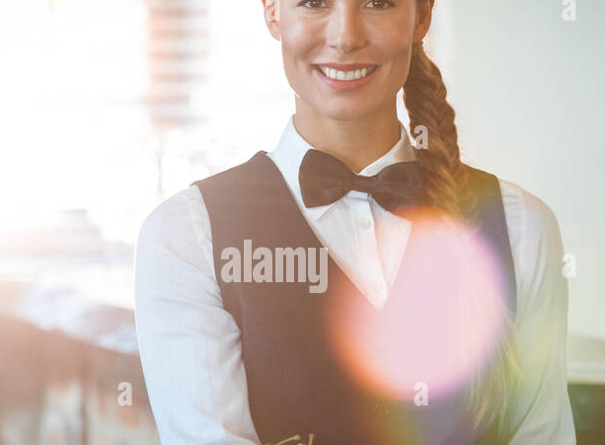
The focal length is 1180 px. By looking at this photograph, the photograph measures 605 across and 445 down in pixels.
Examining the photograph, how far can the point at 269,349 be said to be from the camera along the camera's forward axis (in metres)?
1.00

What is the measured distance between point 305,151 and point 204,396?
0.23 meters

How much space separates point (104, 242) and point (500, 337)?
8.69 feet

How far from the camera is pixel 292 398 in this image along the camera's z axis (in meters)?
0.99

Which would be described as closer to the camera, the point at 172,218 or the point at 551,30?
the point at 172,218

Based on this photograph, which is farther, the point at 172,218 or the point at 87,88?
the point at 87,88

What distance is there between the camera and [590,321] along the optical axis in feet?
14.2

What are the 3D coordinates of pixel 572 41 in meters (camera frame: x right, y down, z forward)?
(0.97, -0.64, 4.31)

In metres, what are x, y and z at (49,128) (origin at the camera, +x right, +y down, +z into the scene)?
(-0.97, -0.36, 4.54)

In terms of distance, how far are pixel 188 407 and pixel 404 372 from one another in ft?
0.61

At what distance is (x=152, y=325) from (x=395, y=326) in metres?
0.21

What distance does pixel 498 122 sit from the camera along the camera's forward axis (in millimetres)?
4328

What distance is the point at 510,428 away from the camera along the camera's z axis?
3.47 ft

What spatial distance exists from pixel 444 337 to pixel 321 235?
0.46 feet

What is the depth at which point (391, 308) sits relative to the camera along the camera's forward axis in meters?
1.02

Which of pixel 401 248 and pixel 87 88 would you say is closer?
pixel 401 248

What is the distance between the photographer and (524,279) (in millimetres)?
1048

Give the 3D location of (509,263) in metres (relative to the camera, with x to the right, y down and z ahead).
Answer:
(0.18, 0.04, 1.04)

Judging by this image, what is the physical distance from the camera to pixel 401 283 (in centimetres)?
103

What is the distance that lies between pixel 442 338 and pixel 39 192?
3686 millimetres

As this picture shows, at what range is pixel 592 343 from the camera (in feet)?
5.75
